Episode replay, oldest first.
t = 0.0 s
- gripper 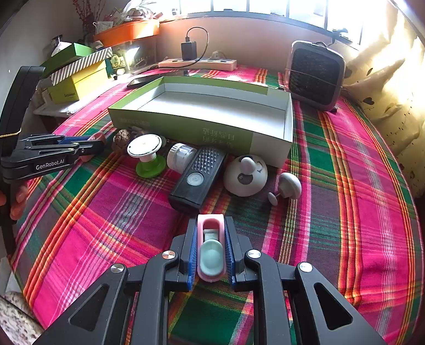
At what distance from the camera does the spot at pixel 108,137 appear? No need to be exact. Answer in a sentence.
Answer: The camera sees the spot at pixel 108,137 at a depth of 21cm.
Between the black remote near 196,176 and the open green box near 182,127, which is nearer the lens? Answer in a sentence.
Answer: Depth-wise, of the open green box near 182,127 and the black remote near 196,176, the nearer is the black remote.
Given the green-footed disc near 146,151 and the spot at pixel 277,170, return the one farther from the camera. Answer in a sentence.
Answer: Of the green-footed disc near 146,151 and the spot at pixel 277,170, the one with the larger depth is the spot at pixel 277,170.
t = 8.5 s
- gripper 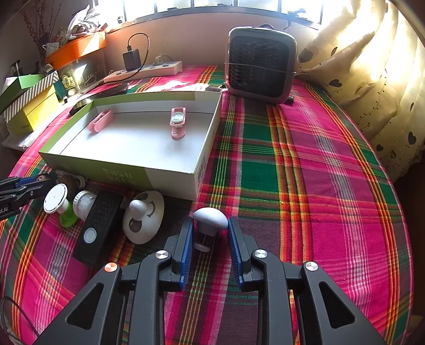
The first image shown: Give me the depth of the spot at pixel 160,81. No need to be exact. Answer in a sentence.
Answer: The spot at pixel 160,81 lies at roughly 28cm from the camera.
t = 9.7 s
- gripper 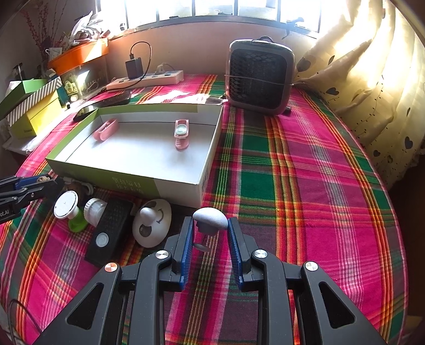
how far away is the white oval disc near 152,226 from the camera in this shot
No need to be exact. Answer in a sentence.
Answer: The scene depth at the white oval disc near 152,226 is 12cm.
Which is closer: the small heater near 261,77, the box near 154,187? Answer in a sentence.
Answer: The small heater near 261,77 and the box near 154,187 differ in depth, and the closer of them is the box.
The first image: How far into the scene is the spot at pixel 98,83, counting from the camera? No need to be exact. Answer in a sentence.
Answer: The spot at pixel 98,83 lies at roughly 42cm from the camera.
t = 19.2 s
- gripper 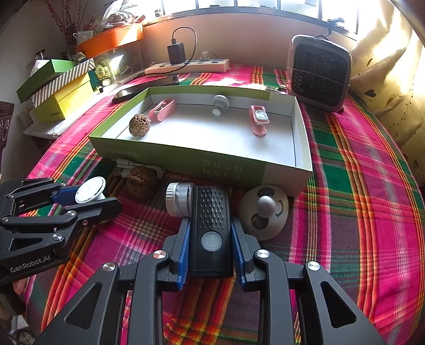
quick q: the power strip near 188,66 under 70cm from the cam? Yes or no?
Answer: Yes.
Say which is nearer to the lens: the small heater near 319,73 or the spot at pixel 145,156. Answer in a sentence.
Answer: Between the small heater near 319,73 and the spot at pixel 145,156, the one that comes first in depth is the spot at pixel 145,156.
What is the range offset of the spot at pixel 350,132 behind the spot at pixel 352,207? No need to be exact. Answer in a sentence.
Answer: The range offset of the spot at pixel 350,132 beyond the spot at pixel 352,207 is 8cm.
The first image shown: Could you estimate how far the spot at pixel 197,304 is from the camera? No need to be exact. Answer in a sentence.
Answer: The distance between the lens and the spot at pixel 197,304 is 9cm.
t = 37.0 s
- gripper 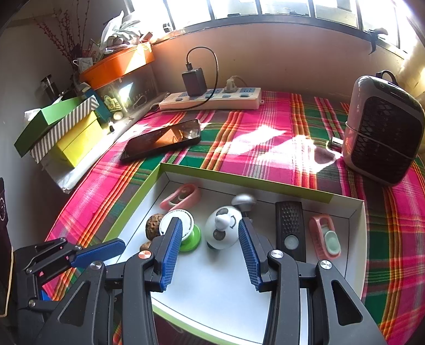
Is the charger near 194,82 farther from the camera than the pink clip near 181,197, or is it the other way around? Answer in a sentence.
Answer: Given the charger near 194,82 and the pink clip near 181,197, the farther one from the lens is the charger.
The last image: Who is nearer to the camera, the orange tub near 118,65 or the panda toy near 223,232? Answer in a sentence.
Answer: Out of the orange tub near 118,65 and the panda toy near 223,232, closest to the camera is the panda toy.
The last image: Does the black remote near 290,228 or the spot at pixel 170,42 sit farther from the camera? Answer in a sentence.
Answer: Of the black remote near 290,228 and the spot at pixel 170,42, the camera is farther from the spot at pixel 170,42.
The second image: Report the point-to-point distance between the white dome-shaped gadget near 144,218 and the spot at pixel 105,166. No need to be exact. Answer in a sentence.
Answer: The white dome-shaped gadget near 144,218 and the spot at pixel 105,166 are 6cm apart.
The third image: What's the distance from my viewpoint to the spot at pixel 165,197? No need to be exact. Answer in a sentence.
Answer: The z-distance from the camera to the spot at pixel 165,197 is 15cm.
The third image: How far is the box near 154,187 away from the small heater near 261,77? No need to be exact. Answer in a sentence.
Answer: As the crow flies, the box near 154,187 to the small heater near 261,77 is 23cm.
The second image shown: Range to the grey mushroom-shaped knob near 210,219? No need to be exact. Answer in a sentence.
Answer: The grey mushroom-shaped knob near 210,219 is at a depth of 11cm.
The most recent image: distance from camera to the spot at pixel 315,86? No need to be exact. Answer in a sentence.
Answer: The distance between the camera and the spot at pixel 315,86 comes out to 35cm.
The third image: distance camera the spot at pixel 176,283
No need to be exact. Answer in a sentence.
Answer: The z-distance from the camera to the spot at pixel 176,283 is 6cm.
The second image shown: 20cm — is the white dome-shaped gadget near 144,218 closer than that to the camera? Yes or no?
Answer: Yes.
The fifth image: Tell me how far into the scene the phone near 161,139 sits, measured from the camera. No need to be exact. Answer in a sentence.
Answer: The depth of the phone near 161,139 is 29cm.
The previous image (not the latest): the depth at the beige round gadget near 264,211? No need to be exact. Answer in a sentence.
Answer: The range from the camera to the beige round gadget near 264,211 is 11cm.
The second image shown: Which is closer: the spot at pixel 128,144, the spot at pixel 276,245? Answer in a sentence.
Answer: Between the spot at pixel 128,144 and the spot at pixel 276,245, the one that comes first in depth is the spot at pixel 276,245.
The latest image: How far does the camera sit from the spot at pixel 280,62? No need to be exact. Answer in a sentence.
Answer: The image puts the spot at pixel 280,62 at a depth of 35cm.
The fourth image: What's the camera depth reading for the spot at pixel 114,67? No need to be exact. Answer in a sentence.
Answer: In camera coordinates, the spot at pixel 114,67 has a depth of 44cm.
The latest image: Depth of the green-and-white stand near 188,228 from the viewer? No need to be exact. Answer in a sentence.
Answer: The camera sees the green-and-white stand near 188,228 at a depth of 14cm.
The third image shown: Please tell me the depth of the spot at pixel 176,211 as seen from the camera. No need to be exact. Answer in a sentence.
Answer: Looking through the camera, the spot at pixel 176,211 is about 15cm away.
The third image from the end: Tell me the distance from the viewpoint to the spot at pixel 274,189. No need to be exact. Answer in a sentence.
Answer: The depth of the spot at pixel 274,189 is 17cm.
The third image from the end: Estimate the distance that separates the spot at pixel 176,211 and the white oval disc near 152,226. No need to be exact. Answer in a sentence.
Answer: Taking depth into account, the spot at pixel 176,211 and the white oval disc near 152,226 are 4cm apart.
